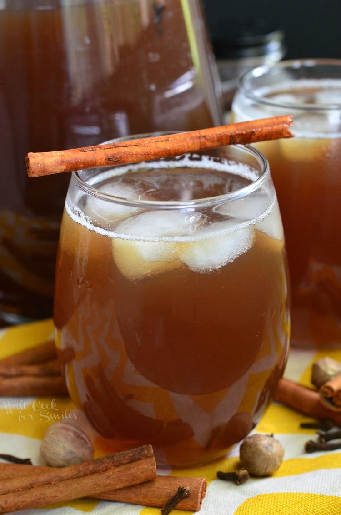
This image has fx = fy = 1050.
The real-world width of the stemless wine glass at [173, 300] is close to 84 mm.
The maximum extent of the ice cube at [152, 243] is roughly 35 mm.
The longest visible dimension of the cinnamon stick on glass rim at [157, 145] is 101 mm.
